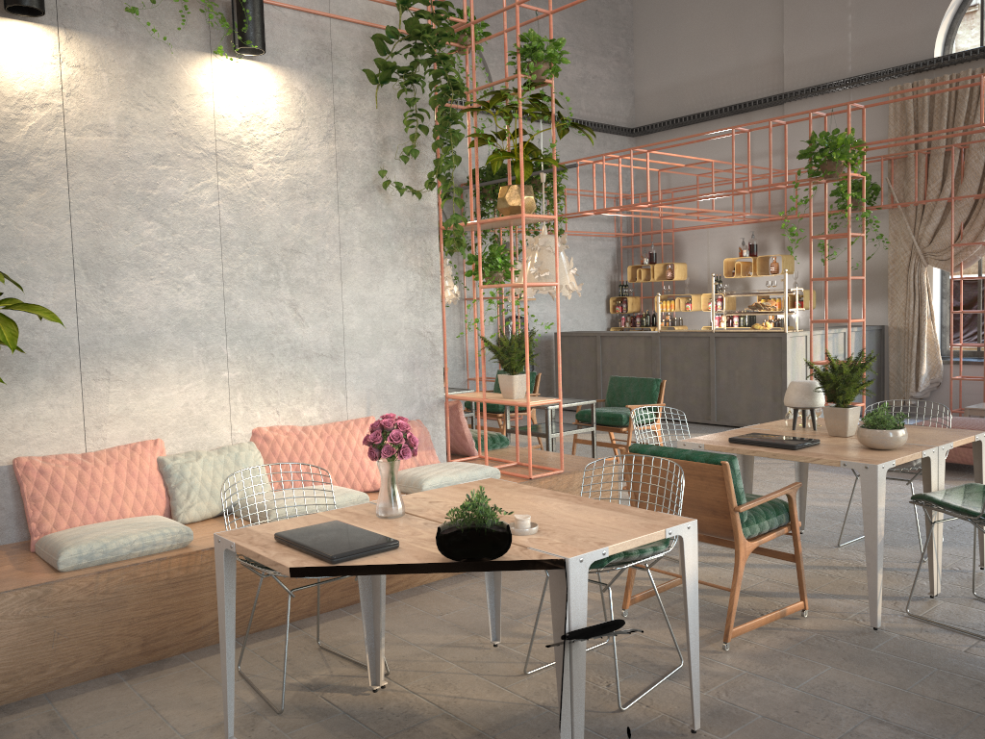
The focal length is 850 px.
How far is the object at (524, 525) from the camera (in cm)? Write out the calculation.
Endpoints: (509, 526), (538, 526)
Physical size ≈ 10.4 cm
Size in pixels = 538 − 509 = 29 px
Distance = focal length × physical size ÷ size in pixels = 850 × 10.4 ÷ 29 = 304.8 cm
